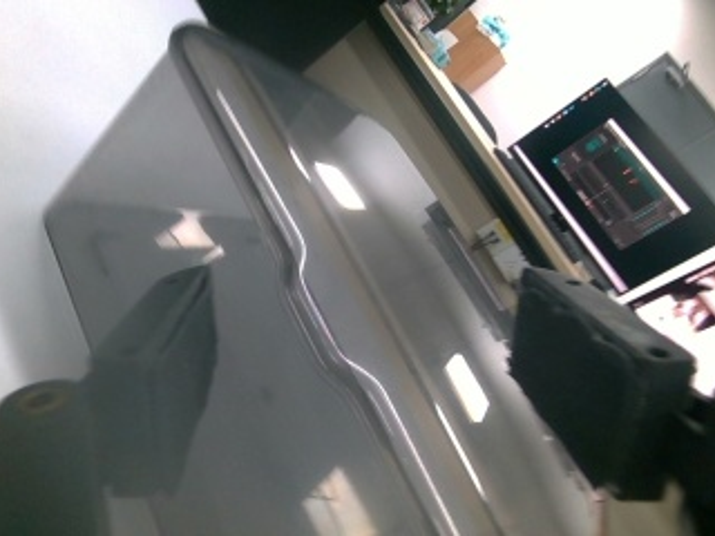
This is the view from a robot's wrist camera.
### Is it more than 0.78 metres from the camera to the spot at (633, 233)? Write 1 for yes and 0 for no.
1

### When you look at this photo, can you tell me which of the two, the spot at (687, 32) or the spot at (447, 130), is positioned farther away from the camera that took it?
spot at (687, 32)

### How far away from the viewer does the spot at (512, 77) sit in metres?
3.98

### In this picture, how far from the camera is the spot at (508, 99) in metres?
4.00

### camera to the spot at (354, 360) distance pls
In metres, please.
0.13

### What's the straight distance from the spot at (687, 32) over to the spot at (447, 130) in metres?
3.22

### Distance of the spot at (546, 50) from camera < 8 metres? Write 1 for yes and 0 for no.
1

